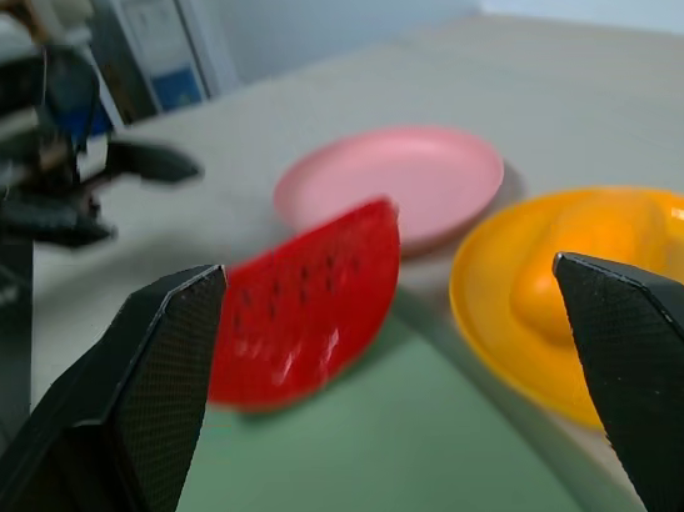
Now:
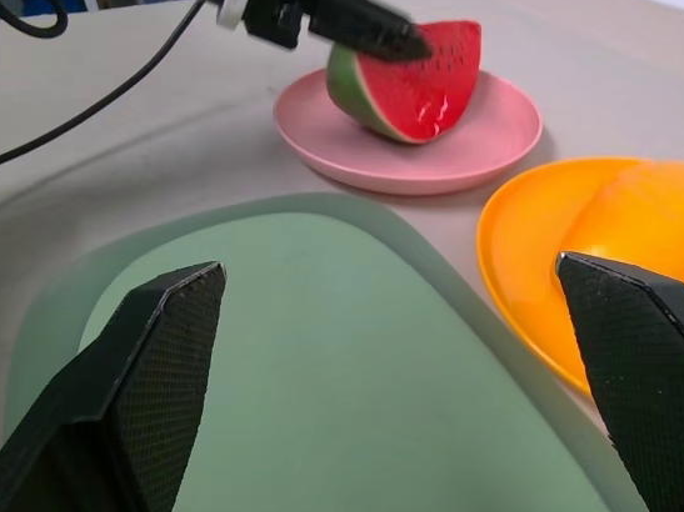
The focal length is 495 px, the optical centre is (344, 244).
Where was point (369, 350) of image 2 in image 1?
[367, 406]
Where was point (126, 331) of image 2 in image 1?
on the gripper
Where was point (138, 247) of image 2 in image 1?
hidden
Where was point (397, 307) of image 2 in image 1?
[389, 362]
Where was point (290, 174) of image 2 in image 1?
hidden
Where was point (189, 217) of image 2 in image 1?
hidden
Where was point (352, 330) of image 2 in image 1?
[351, 390]
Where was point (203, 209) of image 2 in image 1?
hidden
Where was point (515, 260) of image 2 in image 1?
[494, 300]
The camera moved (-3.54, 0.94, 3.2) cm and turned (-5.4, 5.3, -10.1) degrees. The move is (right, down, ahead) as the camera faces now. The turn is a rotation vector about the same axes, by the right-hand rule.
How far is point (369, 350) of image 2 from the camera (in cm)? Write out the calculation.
Match in image 1: (367, 406)
Lens distortion: small
Corrected for the turn = (367, 406) rotated by (5.4, -5.3, 10.1) degrees = (297, 354)
Parallax in x = 297 - 369 = -72 px
Pixels from centre = 297 - 344 = -47 px
Depth = (focal length * move right - pixels from centre * move ahead) / parallax = (495 * (-3.54) - (-47) * 3.2) / (-72) = (-1752.3 - (-150.4)) / (-72) = -1601.9 / (-72) = 22.2 cm
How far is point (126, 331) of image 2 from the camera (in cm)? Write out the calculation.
Match in image 1: it moves with the camera, so can't triangulate
Depth by eye: about 6.8 cm
